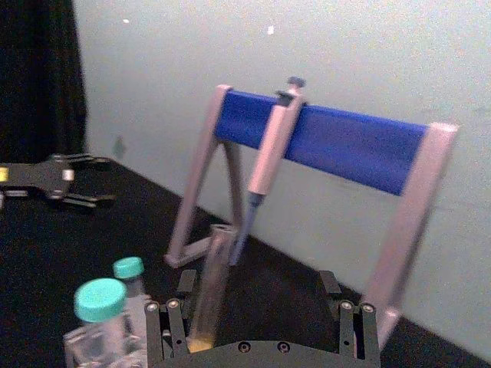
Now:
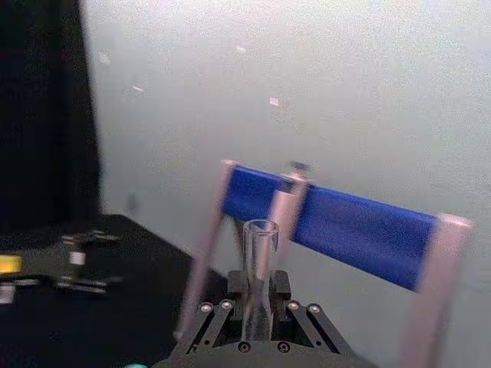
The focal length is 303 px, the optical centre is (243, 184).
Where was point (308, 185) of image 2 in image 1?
[303, 102]
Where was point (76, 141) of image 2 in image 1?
[58, 80]
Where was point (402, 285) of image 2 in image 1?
[390, 193]
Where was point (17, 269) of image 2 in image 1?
[6, 179]
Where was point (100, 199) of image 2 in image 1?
[85, 144]
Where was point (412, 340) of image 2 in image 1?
[396, 241]
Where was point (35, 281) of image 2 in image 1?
[25, 193]
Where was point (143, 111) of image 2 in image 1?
[131, 46]
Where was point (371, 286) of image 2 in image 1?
[357, 215]
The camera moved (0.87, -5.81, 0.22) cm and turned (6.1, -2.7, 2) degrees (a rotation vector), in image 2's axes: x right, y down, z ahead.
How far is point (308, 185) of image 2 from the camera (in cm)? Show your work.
In image 1: (303, 102)
Lens distortion: small
With the camera's turn undone = (303, 102) rotated by (-6.1, 2.7, -2) degrees = (314, 133)
Disparity in y = 133 - 185 = -52 px
Pixels from centre = 133 - 184 = -51 px
Depth = (focal length * move down - pixels from centre * move ahead) / disparity = (303 * (-5.81) - (-51) * 0.22) / (-52) = (-1760.43 - (-11.22)) / (-52) = -1749.21 / (-52) = 33.6 cm
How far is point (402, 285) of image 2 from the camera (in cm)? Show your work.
In image 1: (390, 193)
Lens distortion: small
With the camera's turn undone = (390, 193) rotated by (-6.1, 2.7, -2) degrees = (410, 221)
Disparity in y = 221 - 285 = -64 px
Pixels from centre = 221 - 184 = 37 px
Depth = (focal length * move down - pixels from centre * move ahead) / disparity = (303 * (-5.81) - 37 * 0.22) / (-64) = (-1760.43 - 8.14) / (-64) = -1768.57 / (-64) = 27.6 cm
